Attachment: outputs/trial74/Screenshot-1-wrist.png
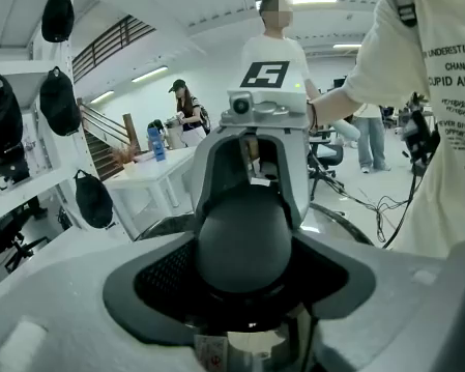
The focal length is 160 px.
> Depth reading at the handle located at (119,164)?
3.8 feet
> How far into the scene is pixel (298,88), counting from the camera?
0.4 feet
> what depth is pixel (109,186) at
3.8 feet
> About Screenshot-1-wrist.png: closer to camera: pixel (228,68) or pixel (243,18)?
pixel (243,18)
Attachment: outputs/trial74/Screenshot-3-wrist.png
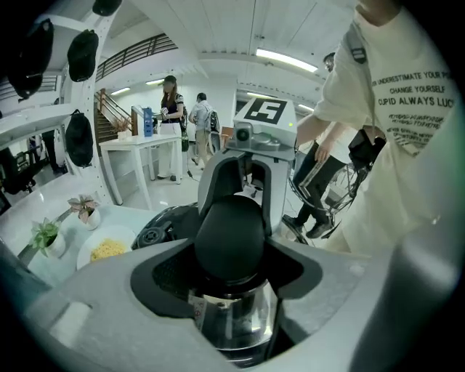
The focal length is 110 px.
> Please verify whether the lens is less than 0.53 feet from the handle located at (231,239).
yes
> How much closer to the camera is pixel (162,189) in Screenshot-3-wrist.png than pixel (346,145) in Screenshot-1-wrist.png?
3.7 feet
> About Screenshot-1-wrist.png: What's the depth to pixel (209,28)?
6.6 feet
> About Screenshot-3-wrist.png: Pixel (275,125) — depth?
0.4 feet
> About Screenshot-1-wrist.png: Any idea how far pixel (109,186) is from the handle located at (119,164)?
0.7 feet
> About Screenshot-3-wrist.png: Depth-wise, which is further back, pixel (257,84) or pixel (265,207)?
pixel (257,84)
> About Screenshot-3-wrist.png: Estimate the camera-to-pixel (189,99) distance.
10.6 feet
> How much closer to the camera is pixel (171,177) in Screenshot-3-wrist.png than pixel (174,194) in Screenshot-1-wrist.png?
1.0 feet
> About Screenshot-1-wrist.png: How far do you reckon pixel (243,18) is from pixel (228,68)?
5.1 feet
